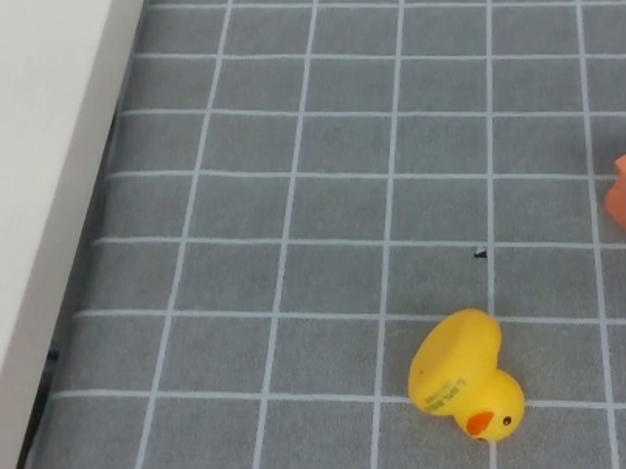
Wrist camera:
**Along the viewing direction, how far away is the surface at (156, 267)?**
Roughly 0.461 meters.

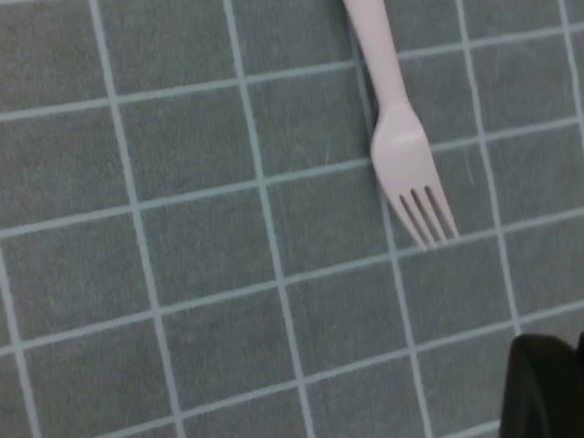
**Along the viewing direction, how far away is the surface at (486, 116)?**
Roughly 0.324 meters.

